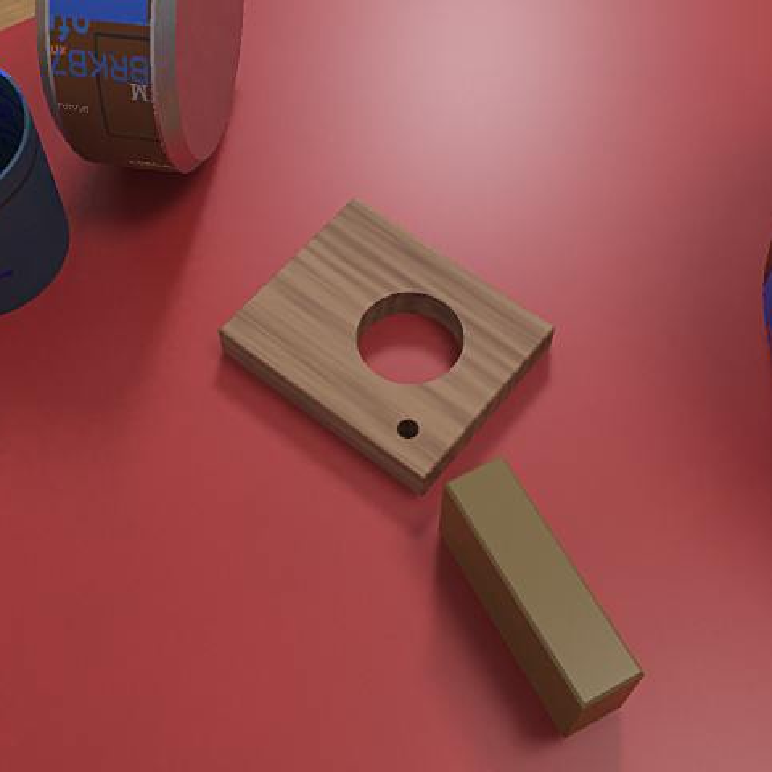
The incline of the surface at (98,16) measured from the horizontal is 47 deg.
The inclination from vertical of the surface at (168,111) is 6 deg.
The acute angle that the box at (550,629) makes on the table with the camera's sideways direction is 61 deg.
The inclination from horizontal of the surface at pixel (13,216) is 89 deg.
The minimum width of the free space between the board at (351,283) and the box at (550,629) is 10 mm.
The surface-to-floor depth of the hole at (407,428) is 9 mm.
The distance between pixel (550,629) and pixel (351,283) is 112 mm.
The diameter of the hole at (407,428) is 6 mm.
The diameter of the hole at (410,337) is 28 mm.
